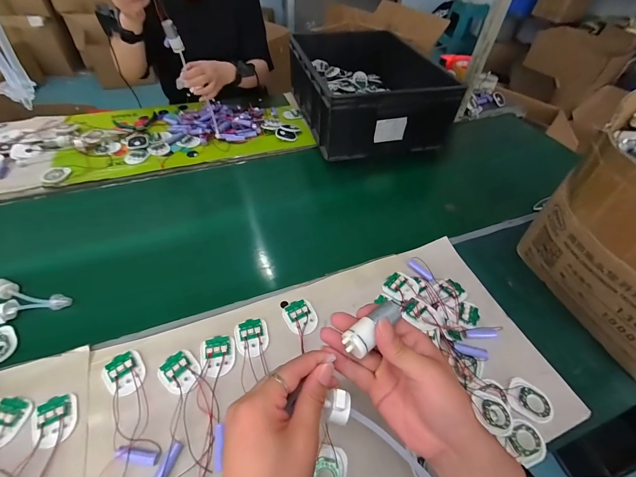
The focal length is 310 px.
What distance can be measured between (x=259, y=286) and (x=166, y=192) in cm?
38.8

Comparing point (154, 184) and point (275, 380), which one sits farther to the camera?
point (154, 184)

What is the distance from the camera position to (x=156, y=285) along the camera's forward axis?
81.7cm

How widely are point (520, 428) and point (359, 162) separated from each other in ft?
2.266

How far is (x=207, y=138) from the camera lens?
0.833 metres

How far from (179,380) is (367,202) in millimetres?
689

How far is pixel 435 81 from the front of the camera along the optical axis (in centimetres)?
83.0

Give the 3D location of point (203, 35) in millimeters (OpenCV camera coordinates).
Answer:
(-359, -639, 967)

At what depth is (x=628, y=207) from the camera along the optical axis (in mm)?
349

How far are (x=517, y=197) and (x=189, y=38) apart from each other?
1.252 meters

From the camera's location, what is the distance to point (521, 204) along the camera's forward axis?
114.7 cm

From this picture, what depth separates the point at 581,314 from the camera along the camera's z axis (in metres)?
0.503

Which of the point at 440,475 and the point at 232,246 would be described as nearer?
the point at 440,475

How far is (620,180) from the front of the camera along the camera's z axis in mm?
350

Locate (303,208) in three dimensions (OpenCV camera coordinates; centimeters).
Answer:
(-4.5, -9.5, 97.7)

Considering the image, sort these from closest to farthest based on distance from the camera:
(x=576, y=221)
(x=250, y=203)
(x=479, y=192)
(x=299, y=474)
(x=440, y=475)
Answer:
(x=299, y=474), (x=440, y=475), (x=576, y=221), (x=250, y=203), (x=479, y=192)

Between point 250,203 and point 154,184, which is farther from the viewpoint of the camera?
point 250,203

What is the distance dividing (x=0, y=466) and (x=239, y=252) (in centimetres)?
65.9

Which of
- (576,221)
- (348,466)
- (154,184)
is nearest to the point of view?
(348,466)

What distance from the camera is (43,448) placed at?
0.373m

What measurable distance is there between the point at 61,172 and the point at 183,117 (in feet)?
1.101

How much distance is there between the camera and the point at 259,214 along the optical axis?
0.978m

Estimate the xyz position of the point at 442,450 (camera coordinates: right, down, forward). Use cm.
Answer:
(10.7, 18.2, 26.4)
